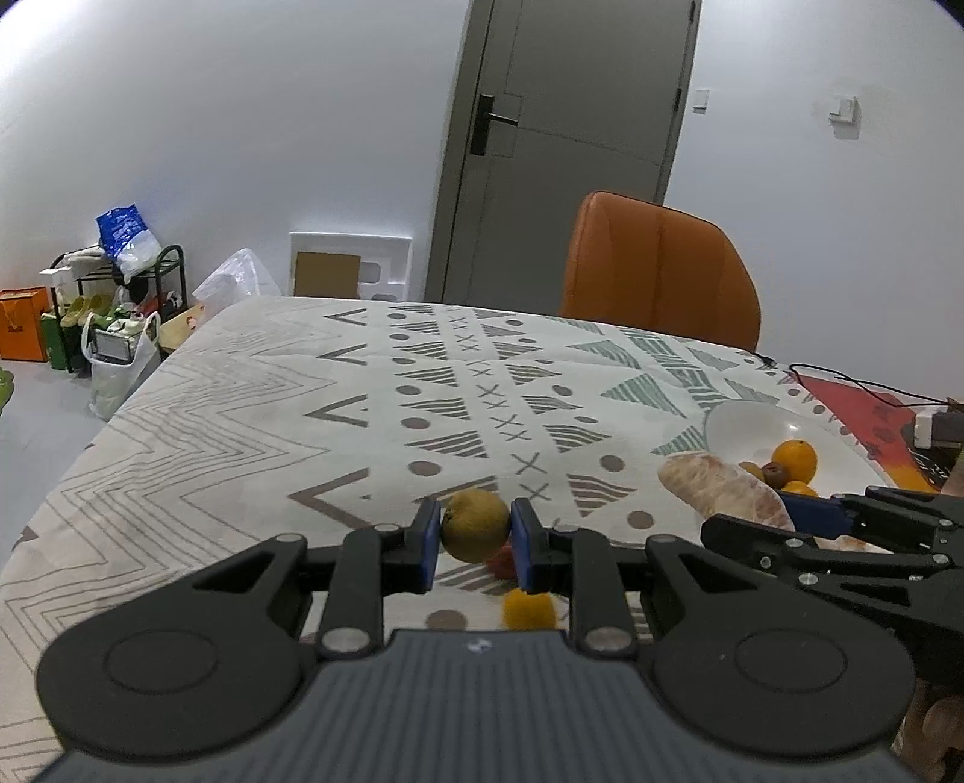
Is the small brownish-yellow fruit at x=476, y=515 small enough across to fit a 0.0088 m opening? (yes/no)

No.

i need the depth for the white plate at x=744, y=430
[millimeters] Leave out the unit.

316

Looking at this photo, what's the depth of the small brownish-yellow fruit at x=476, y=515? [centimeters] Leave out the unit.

13.0

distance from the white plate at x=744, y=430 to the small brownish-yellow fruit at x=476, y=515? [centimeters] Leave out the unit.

28.5

